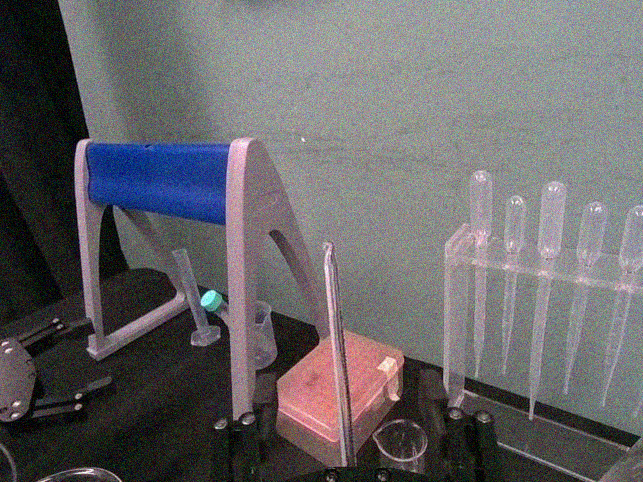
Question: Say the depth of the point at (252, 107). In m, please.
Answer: 0.818 meters

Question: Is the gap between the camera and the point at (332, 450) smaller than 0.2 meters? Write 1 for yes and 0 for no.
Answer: 0

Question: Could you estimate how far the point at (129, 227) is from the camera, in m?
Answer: 1.310 meters

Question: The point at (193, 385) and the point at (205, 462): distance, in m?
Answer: 0.114 meters

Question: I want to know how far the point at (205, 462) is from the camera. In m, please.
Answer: 0.372 meters

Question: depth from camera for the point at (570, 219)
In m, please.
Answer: 0.535 meters

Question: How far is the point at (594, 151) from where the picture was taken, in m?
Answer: 0.489 meters

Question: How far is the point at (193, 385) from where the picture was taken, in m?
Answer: 0.470 meters

